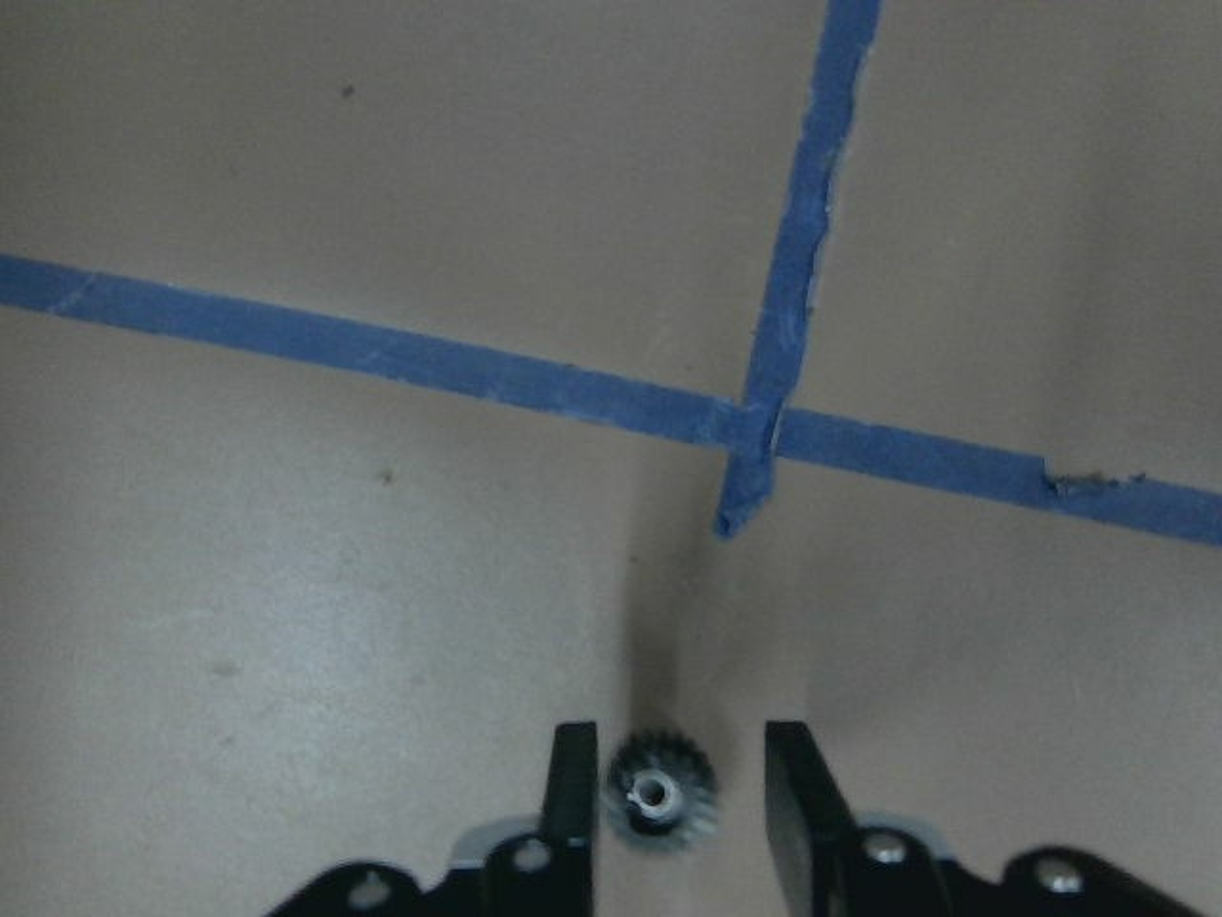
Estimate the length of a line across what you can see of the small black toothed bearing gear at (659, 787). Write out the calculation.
Real size: about 2.4 cm
Edge pixels: (659, 732), (659, 849)
Apparent size = 849 - 732 = 117 px
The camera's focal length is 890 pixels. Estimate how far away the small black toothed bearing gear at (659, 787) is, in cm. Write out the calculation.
Depth = focal length * real size / apparent size = 890 * 2.4 / 117 = 18.3 cm
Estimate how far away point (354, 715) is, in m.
0.18
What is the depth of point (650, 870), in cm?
18.0
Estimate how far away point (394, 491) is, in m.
0.18
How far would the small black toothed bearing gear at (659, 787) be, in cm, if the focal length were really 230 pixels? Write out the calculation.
Depth = focal length * real size / apparent size = 230 * 2.4 / 117 = 4.7 cm
